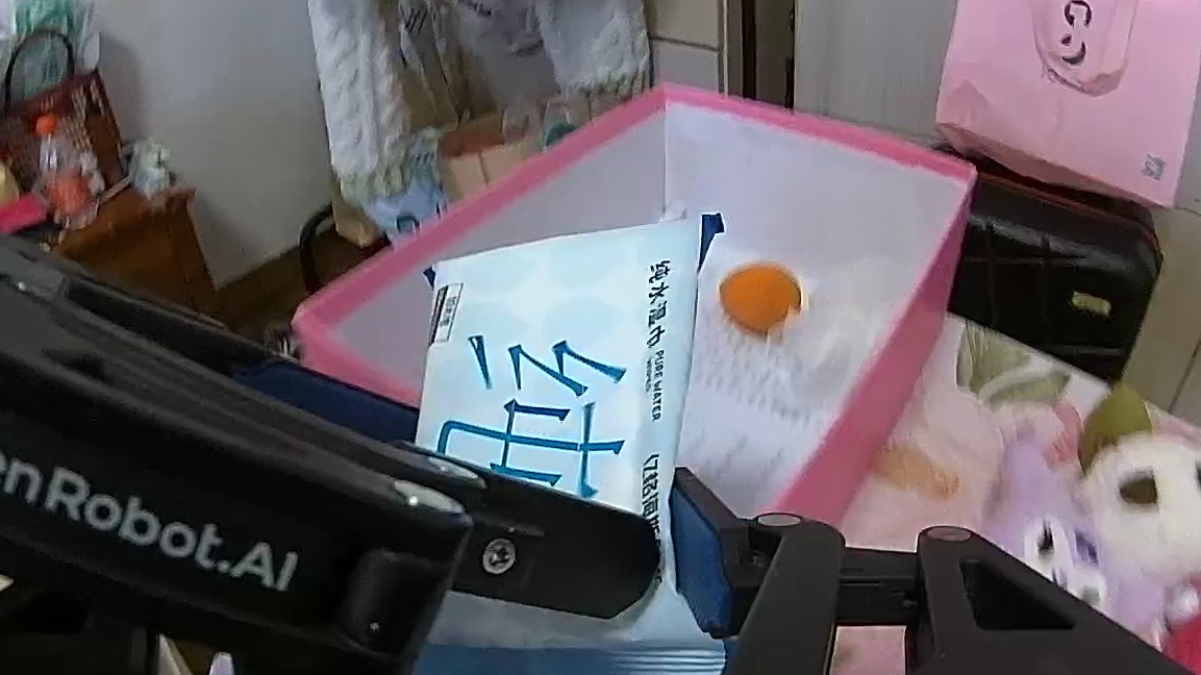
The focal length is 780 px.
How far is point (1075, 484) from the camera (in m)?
0.313
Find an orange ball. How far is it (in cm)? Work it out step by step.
Pixel: (759, 295)
Opposite edges: (729, 317), (793, 275)
Apparent size = sqrt((793 - 729)**2 + (317 - 275)**2) = 77 px
True size ~ 4.3 cm
Distance from the camera = focal length * true size / apparent size = 780 * 4.3 / 77 = 43.6 cm
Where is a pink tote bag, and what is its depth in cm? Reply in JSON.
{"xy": [1072, 65], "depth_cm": 68.9}
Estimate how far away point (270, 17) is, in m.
1.451
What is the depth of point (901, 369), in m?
0.310
